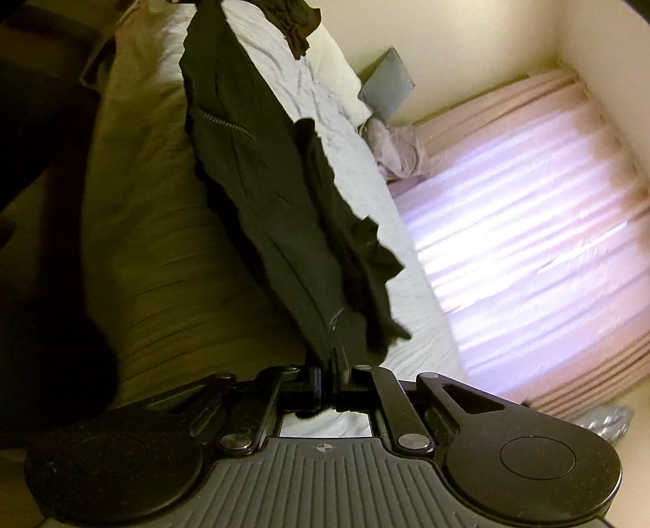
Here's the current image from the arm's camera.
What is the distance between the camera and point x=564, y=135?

1.48 m

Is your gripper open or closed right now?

Closed, or nearly so

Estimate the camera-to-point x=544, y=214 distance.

1.51 m

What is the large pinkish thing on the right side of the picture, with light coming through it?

It is a curtain hanging over a window.

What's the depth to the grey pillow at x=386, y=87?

1.60 m

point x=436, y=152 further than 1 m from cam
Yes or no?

yes

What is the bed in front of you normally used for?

Sleeping or resting

